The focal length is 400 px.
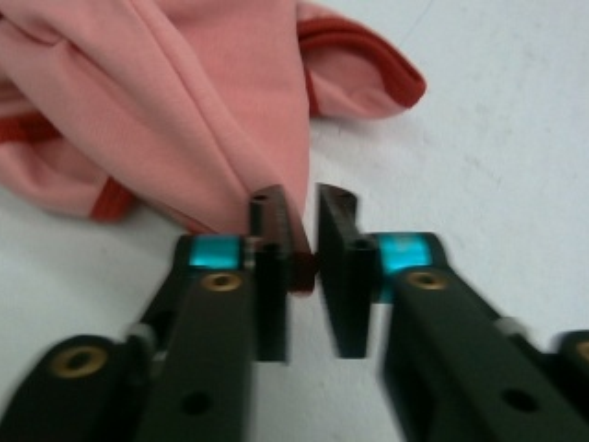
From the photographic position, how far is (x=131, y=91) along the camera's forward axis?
103 mm

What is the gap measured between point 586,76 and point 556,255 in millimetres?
124

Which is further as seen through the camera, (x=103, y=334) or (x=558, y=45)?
(x=558, y=45)

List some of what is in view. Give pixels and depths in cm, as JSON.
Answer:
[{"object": "cloth", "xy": [148, 102], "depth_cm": 10.3}]

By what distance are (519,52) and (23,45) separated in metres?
0.238

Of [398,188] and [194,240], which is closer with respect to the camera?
[194,240]

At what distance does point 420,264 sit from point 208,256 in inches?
1.65

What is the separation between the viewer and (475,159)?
0.182 m

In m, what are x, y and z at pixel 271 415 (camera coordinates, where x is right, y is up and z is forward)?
(-0.007, -0.056, 0.115)

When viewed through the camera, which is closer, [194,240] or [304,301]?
[194,240]

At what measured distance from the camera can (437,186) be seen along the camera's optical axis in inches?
6.68

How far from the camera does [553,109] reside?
0.686 feet

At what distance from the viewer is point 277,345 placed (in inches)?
3.21

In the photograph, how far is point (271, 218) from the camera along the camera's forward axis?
90mm

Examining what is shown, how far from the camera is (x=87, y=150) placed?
0.356 feet

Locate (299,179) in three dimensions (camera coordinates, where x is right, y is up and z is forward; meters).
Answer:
(0.001, 0.013, 0.125)

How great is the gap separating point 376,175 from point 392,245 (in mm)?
87

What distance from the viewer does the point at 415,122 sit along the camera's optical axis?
0.611ft
